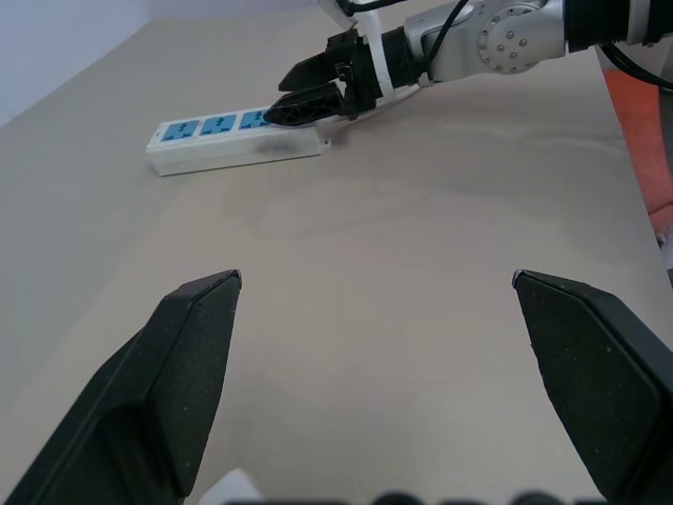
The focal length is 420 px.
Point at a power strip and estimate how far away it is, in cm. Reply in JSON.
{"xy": [232, 139], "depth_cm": 39.7}
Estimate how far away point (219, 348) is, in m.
0.087
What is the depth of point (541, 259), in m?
0.274
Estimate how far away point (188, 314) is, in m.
0.073
